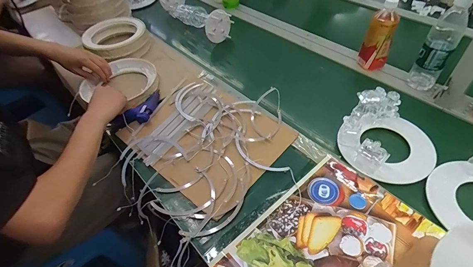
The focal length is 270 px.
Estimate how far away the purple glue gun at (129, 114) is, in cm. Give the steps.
Edges: (106, 131), (159, 96)
Real size ≈ 16.5 cm
Apparent size = √((159 − 106)² + (131 − 96)²) = 64 px
Depth = focal length × real size ÷ apparent size = 270 × 16.5 ÷ 64 = 69.6 cm
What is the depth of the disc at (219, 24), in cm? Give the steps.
Edges: (218, 9), (218, 43)
Real size ≈ 11.6 cm
Apparent size = 43 − 9 = 34 px
Depth = focal length × real size ÷ apparent size = 270 × 11.6 ÷ 34 = 92.1 cm
